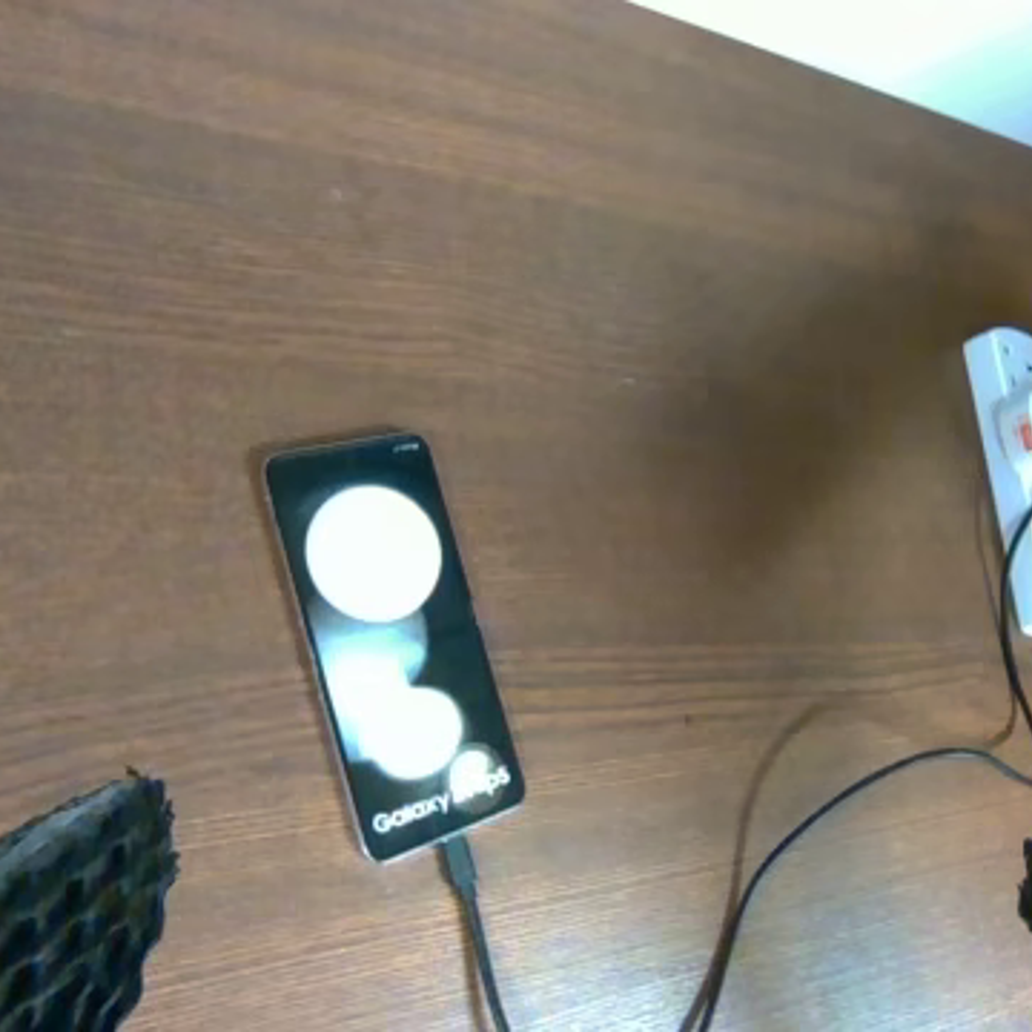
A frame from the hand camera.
the phone real width:
7 centimetres
length estimate for the phone:
17 centimetres
